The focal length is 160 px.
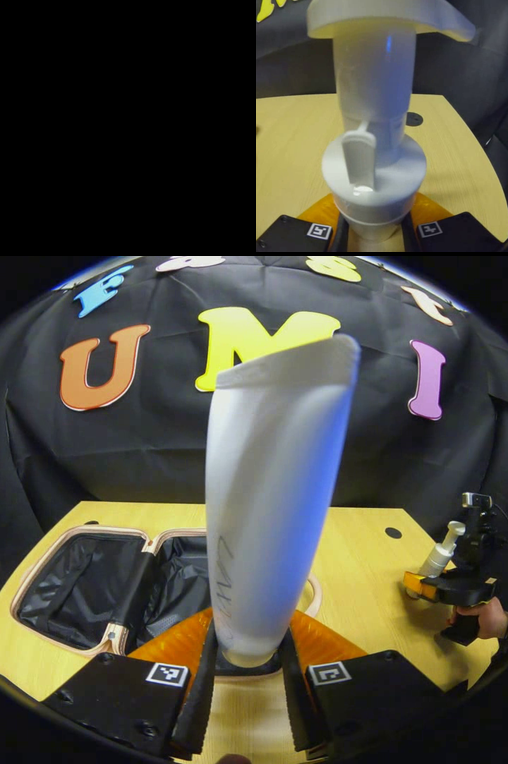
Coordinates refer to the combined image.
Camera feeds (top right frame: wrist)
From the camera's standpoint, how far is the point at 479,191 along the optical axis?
0.205m

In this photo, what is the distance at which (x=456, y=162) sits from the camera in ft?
0.869

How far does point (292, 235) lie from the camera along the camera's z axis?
57 millimetres

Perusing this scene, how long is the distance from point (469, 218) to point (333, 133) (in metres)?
0.307

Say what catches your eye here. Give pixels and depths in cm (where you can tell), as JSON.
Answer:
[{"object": "pump bottle", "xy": [376, 98]}, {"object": "table", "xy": [295, 143], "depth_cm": 29.7}]

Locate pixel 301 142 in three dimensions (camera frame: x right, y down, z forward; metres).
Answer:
(-0.166, 0.038, 0.301)

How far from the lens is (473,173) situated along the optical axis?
9.42 inches

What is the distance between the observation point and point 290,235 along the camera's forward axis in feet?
0.183

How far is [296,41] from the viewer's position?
455 millimetres

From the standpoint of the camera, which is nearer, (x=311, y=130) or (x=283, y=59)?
(x=311, y=130)

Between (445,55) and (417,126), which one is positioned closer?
(417,126)

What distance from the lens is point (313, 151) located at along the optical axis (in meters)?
0.280

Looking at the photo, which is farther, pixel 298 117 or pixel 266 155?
pixel 298 117

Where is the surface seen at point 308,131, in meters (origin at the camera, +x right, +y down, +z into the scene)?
(-0.165, 0.014, 0.333)

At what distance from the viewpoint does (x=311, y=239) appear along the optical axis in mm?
57

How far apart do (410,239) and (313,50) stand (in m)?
0.624

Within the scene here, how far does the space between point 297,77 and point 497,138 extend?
97.2 cm

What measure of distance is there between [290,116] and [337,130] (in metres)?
0.170
